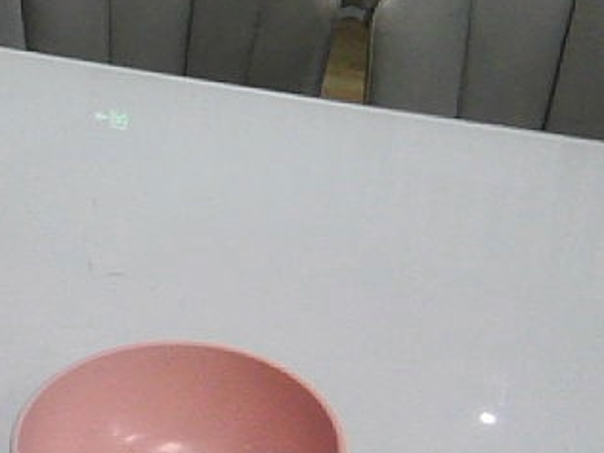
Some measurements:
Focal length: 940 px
Input: Depth-wise, which is further back, pixel (400,409) or pixel (452,18)?
A: pixel (452,18)
B: pixel (400,409)
Output: A
Input: what is distance of pixel (69,216) to the camera
A: 44.9 cm
B: 66.4 cm
Output: B
Input: By what amount is pixel (39,0) deeper than pixel (576,268)?
A: 69.0 cm
B: 35.5 cm
Output: A
Input: Can you tell how far pixel (138,402) is from the camera?
A: 42.6 cm
B: 24.7 cm
C: 14.3 cm
D: 8.3 cm
Output: A
Input: How far does pixel (576,268) sit from pixel (452,18)?
A: 119.3 cm
B: 38.2 cm
C: 21.6 cm
D: 67.5 cm
Output: D
Input: how far away is pixel (60,6) from the camera in this shot
A: 270.9 cm
B: 69.5 cm
C: 137.2 cm
Output: C
Input: I want to know how far pixel (69,216) is from pixel (138,402).
A: 27.0 cm
B: 53.8 cm
Output: A
Input: Distance, pixel (39,0) to pixel (60,6)?
A: 1.8 cm
B: 3.1 cm
Output: B
